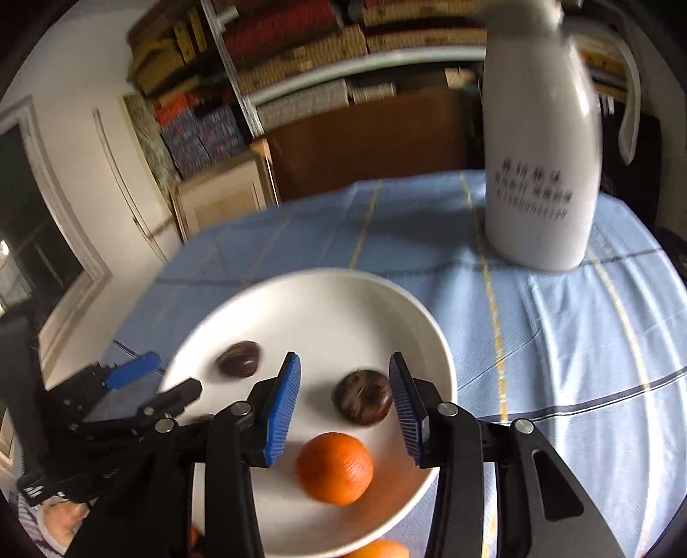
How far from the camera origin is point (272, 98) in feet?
2.774

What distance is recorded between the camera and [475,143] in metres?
0.786

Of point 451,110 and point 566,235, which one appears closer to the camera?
point 566,235

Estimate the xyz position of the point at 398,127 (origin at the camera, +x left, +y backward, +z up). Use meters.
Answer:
(-0.199, -0.832, 0.615)

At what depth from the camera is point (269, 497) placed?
13.8 cm

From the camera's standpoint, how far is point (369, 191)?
0.458m

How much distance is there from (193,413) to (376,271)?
244mm

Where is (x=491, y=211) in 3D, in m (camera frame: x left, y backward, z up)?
(-0.165, -0.255, 0.092)

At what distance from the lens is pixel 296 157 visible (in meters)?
0.984

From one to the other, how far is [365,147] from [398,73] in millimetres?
361

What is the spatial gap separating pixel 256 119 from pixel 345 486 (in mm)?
1239

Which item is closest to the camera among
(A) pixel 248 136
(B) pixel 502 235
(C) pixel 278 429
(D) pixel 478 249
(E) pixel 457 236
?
(C) pixel 278 429

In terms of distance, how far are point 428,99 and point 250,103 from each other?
2.378 ft

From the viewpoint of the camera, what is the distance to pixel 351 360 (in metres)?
0.213

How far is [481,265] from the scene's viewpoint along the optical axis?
0.256 metres

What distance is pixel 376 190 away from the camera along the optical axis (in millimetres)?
449

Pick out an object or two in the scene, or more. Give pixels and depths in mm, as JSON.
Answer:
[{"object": "white plate", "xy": [300, 292], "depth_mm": 267}, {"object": "tall white jug", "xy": [543, 142], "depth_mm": 150}, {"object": "brown fruit", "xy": [362, 396], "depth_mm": 162}]

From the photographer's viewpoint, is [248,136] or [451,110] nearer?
[451,110]
